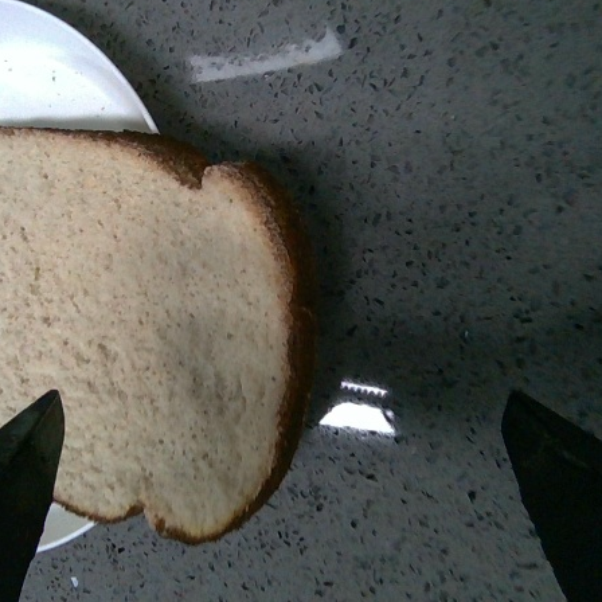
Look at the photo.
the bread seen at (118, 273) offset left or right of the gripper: Left by 0.04 metres.
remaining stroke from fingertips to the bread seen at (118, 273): 0.04 metres.
